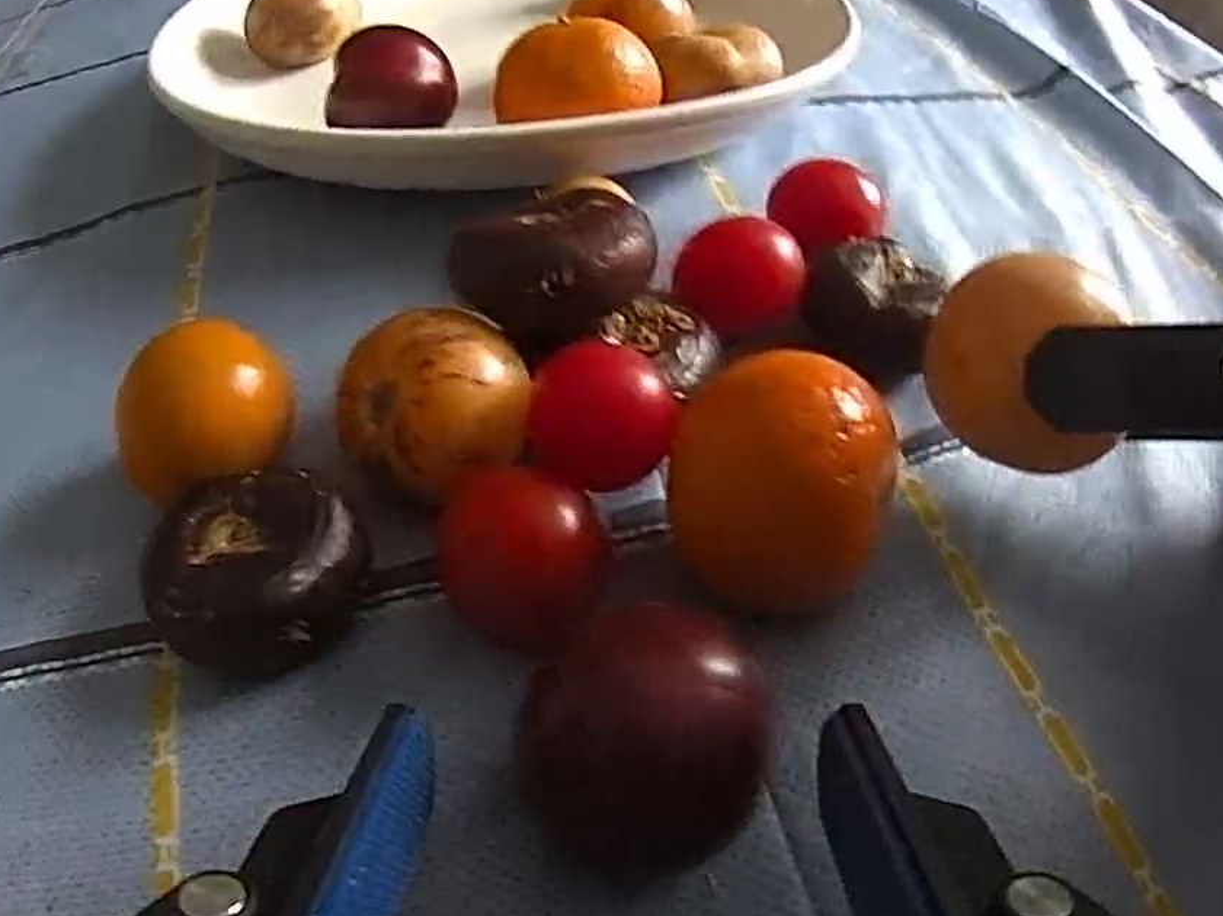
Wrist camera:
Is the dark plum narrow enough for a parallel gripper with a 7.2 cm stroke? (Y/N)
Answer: Y
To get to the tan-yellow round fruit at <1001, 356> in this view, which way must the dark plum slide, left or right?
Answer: right
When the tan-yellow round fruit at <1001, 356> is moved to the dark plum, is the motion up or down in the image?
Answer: down
